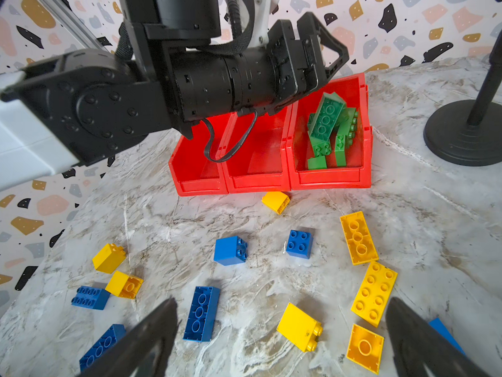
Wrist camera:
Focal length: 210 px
Q1. From the camera, which is not to the right of the other, the short blue brick at (203, 310) or the yellow brick at (300, 328)?
A1. The short blue brick.

Q2. Counting pixel columns from the left edge, does the yellow brick at (300, 328) sit in a lower-numbered column than the short blue brick at (203, 310)?
A2. No.

